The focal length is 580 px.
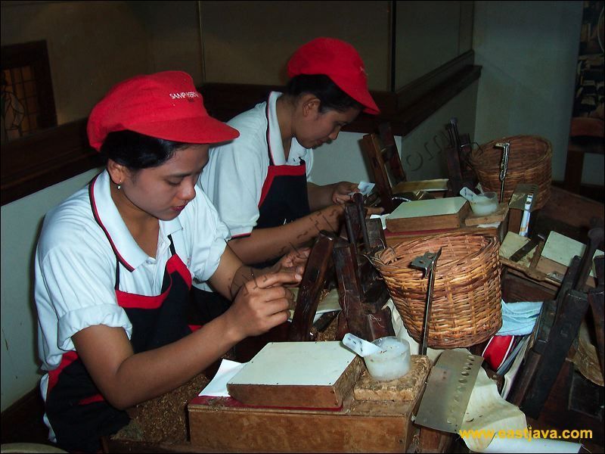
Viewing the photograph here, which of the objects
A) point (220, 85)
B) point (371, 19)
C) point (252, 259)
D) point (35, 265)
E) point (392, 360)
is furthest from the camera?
point (371, 19)

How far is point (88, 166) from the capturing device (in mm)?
2812

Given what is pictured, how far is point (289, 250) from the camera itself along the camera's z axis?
2287 millimetres

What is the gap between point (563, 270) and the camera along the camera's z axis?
1825 mm

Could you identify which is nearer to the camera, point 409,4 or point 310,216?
point 310,216

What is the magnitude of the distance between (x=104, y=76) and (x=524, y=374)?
402cm

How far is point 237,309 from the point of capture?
4.57ft

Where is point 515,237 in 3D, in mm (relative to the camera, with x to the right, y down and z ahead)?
(761, 37, 2072)

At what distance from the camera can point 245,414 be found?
48.5 inches

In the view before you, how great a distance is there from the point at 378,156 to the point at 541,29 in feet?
12.0

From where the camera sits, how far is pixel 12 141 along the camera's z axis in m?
2.45

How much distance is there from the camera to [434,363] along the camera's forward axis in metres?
1.52

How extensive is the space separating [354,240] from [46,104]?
9.48ft

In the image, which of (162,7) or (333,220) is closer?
(333,220)

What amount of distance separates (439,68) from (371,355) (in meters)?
3.89

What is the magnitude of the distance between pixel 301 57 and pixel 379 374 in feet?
4.42

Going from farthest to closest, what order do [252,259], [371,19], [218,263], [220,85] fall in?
[371,19] > [220,85] > [252,259] > [218,263]

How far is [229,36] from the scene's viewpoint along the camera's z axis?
520 centimetres

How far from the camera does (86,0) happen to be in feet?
14.6

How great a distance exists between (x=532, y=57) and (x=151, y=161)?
4835 millimetres

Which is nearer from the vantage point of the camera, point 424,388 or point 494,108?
point 424,388

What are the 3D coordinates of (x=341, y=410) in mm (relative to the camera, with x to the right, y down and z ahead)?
(80, 377, 1192)

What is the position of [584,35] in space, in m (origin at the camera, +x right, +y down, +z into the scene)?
(2.33, -1.58, 4.80)
